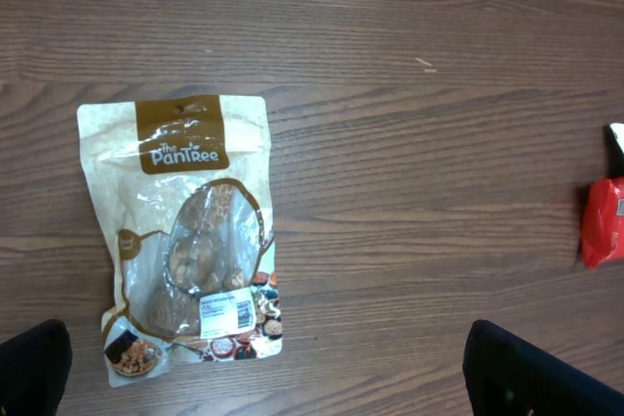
> Would a 3 inches advance of the TCP along its approach vector fall short of the printed white label at x=228, y=307?
Yes.
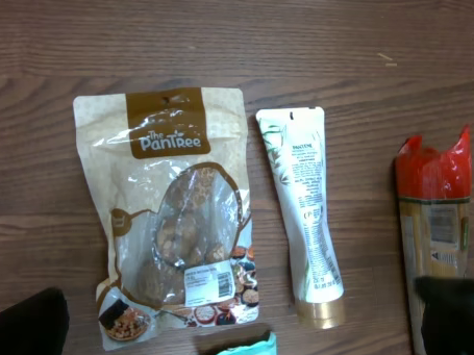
> Would a 4 inches advance of the TCP along its approach vector fall short of the printed white label at x=209, y=279?
Yes.
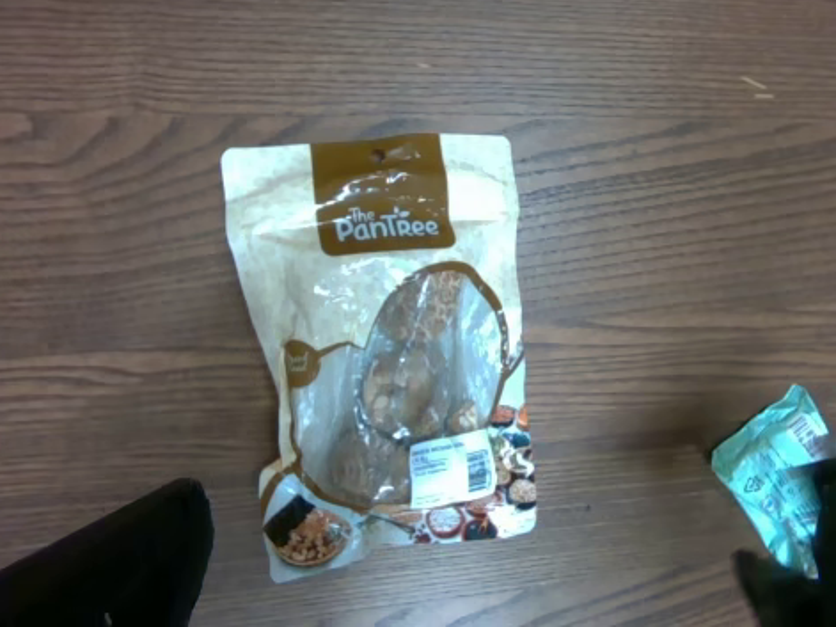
> Would a 20 inches advance of the TCP along its approach vector fall short of the package at x=373, y=221?
No.
